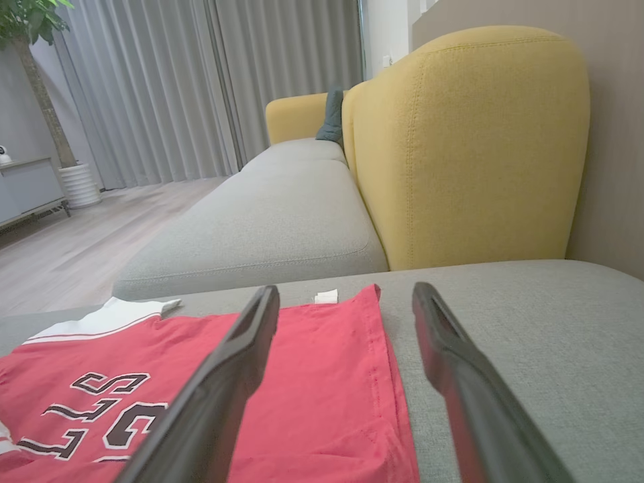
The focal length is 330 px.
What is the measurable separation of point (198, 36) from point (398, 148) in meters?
3.594

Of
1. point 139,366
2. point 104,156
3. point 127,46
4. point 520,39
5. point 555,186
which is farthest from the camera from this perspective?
point 104,156

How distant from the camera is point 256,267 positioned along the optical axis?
635 millimetres

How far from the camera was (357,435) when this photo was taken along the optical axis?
0.701 ft

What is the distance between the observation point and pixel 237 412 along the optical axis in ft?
0.239

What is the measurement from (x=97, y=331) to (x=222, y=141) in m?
3.581

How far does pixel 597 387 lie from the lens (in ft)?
0.749

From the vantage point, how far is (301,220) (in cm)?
74.5

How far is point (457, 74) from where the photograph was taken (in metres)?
0.470

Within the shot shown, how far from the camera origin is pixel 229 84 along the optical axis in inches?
138.41

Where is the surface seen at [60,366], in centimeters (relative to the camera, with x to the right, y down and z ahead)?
(-26.6, 12.7, 33.4)

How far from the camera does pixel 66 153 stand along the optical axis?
10.334 feet

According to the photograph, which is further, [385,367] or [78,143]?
[78,143]

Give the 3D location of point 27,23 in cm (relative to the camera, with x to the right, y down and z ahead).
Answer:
(-230.0, -170.0, 269.5)

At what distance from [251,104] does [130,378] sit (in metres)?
3.664

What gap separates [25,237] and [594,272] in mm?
3196
